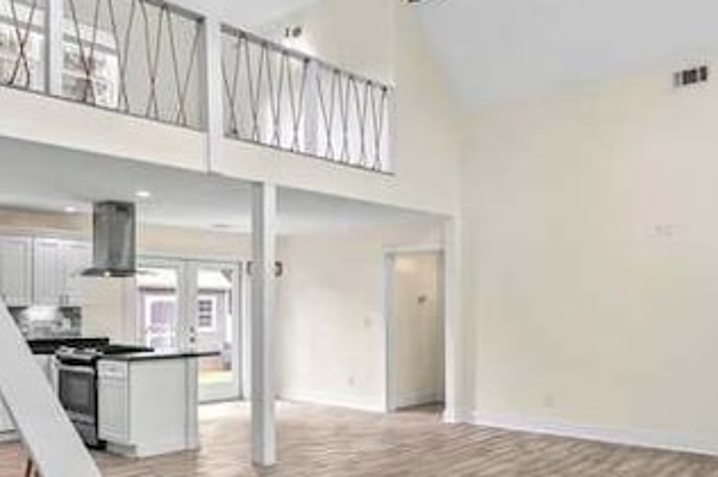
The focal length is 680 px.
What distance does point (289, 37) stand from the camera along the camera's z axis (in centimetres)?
830

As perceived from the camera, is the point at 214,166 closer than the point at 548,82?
Yes

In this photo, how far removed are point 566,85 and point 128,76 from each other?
519 centimetres

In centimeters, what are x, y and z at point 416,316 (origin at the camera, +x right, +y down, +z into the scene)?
(78, 110, 926)

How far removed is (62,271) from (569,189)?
5.50m

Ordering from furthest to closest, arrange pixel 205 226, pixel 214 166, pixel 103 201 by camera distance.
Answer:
1. pixel 205 226
2. pixel 103 201
3. pixel 214 166

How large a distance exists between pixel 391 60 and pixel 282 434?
4004mm

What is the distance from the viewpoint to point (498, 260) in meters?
7.56

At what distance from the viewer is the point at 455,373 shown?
7654 millimetres

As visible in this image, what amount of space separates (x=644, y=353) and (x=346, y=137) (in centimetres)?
348

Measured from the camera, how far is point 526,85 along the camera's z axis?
7.45 metres

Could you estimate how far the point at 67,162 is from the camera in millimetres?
4661

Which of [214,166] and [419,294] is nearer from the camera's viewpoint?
[214,166]

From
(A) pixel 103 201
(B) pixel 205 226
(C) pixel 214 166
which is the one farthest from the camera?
(B) pixel 205 226

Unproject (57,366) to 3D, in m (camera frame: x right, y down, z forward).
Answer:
(-3.01, 1.29, 6.54)

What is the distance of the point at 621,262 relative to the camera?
672 cm

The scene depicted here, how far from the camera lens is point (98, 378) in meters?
6.03

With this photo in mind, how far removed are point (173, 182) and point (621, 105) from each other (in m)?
4.34

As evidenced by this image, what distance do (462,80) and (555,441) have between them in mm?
3976

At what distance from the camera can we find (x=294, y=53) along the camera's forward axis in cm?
593

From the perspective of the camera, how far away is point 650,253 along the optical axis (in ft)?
21.5

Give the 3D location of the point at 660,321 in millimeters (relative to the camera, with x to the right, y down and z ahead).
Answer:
(2809, 801, 6442)
